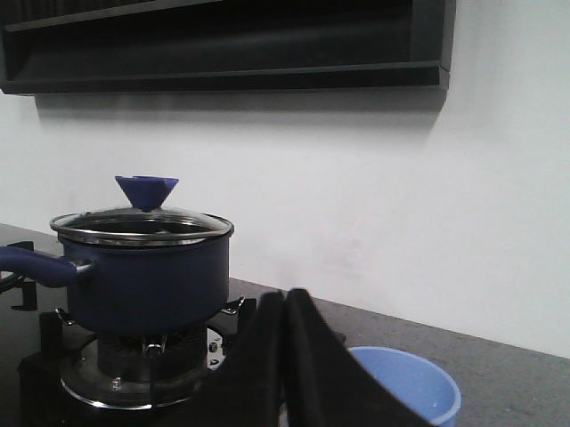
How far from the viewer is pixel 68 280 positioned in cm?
34.3

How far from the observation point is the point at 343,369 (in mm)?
71

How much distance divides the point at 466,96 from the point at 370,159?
5.50 inches

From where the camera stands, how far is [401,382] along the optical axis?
0.290 meters

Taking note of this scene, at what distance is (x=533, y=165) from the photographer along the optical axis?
1.659 feet

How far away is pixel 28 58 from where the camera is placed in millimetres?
866

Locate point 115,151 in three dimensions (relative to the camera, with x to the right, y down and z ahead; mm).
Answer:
(-331, -101, 838)

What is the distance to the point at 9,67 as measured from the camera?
87.8 centimetres

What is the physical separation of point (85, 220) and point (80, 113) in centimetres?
55.9

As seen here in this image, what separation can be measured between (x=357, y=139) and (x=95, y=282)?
384 millimetres

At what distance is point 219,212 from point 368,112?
30.0 centimetres

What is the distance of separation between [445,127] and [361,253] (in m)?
0.205

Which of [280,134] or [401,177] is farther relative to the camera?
[280,134]

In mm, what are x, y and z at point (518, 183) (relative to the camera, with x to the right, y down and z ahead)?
(270, -24, 515)

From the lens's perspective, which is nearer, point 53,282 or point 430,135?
point 53,282

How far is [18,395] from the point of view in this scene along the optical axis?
1.313 ft

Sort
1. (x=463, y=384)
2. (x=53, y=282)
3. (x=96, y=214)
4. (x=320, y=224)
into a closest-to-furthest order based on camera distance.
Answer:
(x=53, y=282) → (x=96, y=214) → (x=463, y=384) → (x=320, y=224)

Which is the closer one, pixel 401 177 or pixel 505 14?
pixel 505 14

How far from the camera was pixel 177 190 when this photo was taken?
774 mm

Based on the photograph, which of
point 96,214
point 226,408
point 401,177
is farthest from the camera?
point 401,177

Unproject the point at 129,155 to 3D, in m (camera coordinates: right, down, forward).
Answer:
(-0.298, -0.092, 0.821)

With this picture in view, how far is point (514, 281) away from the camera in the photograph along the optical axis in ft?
1.744

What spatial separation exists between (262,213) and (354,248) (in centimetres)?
16.1
